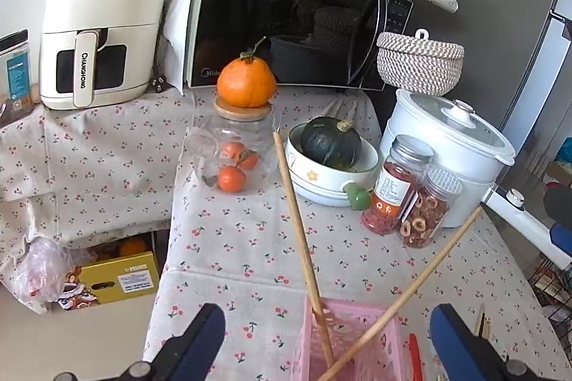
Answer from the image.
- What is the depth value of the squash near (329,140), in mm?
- about 425 mm
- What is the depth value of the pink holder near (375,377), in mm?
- about 226 mm
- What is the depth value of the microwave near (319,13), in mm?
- about 432 mm
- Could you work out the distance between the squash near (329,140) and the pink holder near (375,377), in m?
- about 0.327 m
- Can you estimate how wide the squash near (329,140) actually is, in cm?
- about 9.6 cm
